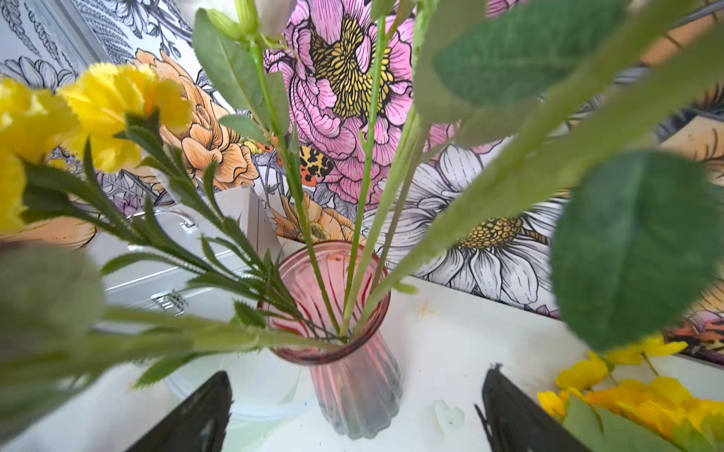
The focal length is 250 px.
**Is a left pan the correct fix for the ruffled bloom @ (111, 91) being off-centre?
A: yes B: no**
A

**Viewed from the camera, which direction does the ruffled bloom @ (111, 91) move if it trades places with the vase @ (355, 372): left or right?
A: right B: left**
A

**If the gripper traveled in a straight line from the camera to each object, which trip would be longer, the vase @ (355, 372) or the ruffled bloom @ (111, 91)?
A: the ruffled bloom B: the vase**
B

